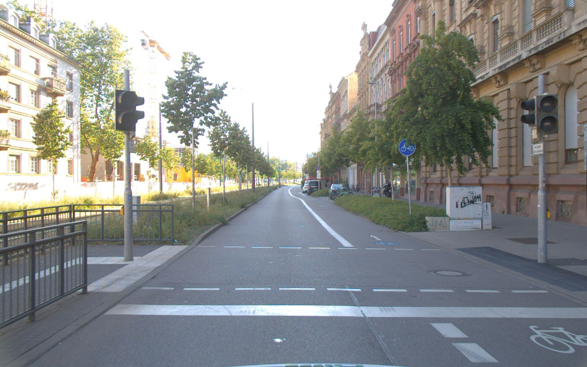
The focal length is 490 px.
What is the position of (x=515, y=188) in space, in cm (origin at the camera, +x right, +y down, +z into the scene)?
(992, 33, 2258)

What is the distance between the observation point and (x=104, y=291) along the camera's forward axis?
6.99 meters

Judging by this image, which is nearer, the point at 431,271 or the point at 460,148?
the point at 431,271

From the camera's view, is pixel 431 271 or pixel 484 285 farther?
pixel 431 271

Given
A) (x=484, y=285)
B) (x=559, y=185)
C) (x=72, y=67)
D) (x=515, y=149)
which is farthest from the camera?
(x=72, y=67)

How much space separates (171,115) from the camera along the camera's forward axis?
1829 cm

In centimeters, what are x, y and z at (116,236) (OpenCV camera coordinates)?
(-470, 139, 1276)

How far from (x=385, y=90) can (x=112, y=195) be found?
98.9ft

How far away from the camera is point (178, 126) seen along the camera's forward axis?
60.9 ft

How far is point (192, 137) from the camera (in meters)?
19.2

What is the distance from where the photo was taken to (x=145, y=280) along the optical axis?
306 inches

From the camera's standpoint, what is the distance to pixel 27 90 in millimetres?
47956

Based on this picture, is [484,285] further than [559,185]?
No

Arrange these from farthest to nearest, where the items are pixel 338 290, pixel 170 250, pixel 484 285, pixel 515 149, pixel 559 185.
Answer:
pixel 515 149, pixel 559 185, pixel 170 250, pixel 484 285, pixel 338 290

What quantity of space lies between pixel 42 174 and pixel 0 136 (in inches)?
360

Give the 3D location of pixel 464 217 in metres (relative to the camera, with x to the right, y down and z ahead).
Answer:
(5.75, 1.21, 17.11)

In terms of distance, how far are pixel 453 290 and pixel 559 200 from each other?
13.7 meters

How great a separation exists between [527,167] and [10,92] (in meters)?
44.1

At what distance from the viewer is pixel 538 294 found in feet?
23.2

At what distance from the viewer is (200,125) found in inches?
738

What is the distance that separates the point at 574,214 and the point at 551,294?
40.3ft

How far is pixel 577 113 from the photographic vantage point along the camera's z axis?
1814cm

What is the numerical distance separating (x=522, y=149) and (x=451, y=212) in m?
7.45
